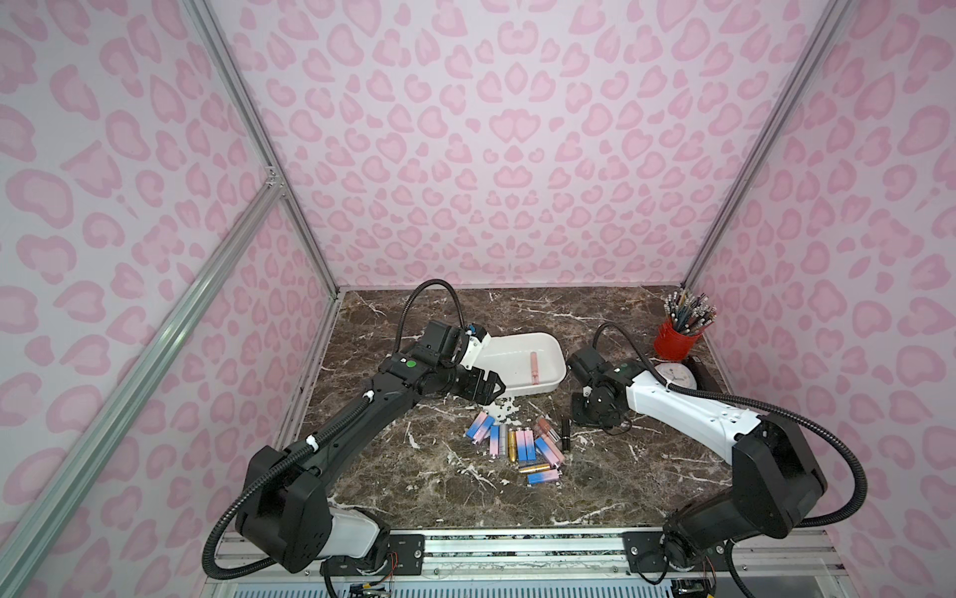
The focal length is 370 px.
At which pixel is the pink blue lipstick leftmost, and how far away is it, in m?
(482, 422), 0.920 m
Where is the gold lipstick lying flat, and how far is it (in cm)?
(527, 469), 85.5 cm
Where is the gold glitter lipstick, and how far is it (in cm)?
(512, 432), 90.9 cm
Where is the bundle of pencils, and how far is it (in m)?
(693, 311), 0.924 m
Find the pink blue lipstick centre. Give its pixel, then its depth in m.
(525, 442), 0.886 m
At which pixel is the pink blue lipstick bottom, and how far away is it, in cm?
(549, 476), 83.8 cm
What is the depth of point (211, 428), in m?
0.750
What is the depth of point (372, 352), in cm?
108.3
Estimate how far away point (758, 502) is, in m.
0.446
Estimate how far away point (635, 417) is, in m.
0.939
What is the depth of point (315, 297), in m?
1.194
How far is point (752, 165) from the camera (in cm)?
93.2
